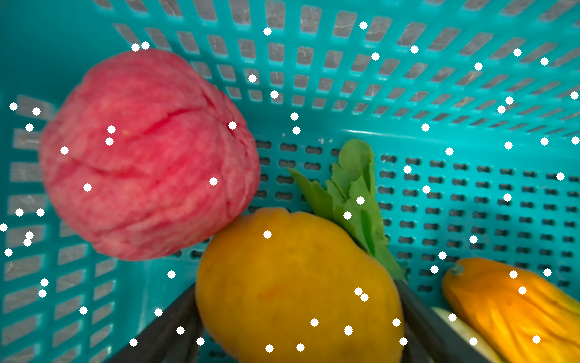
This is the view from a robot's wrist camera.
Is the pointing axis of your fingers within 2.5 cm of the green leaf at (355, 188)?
no
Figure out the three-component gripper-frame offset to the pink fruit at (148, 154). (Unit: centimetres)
Head 4.0 cm to the left, 6.8 cm up and 0.8 cm back.
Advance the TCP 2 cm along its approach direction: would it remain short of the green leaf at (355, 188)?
yes
